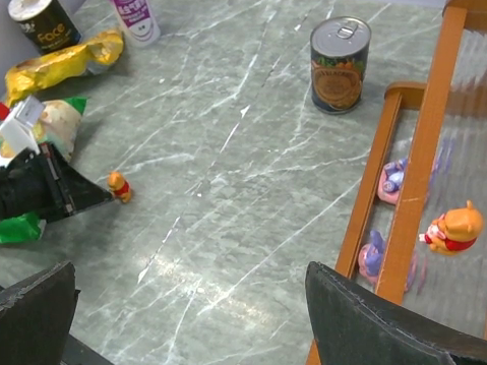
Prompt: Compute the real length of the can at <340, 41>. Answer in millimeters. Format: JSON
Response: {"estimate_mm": 125}

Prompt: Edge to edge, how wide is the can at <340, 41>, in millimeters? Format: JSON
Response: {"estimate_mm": 70}

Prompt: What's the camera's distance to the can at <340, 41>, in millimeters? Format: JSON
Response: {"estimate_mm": 506}

